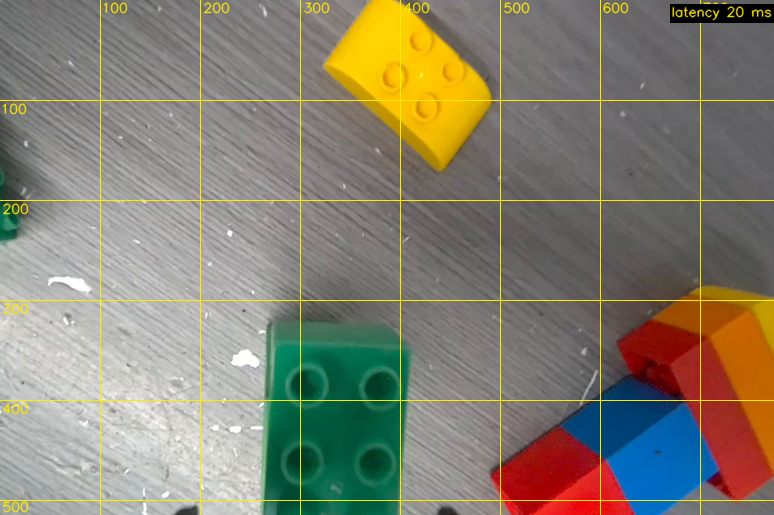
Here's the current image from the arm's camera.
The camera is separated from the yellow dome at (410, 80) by 18.4 centimeters.
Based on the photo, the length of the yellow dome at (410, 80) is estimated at 5.9 centimeters.
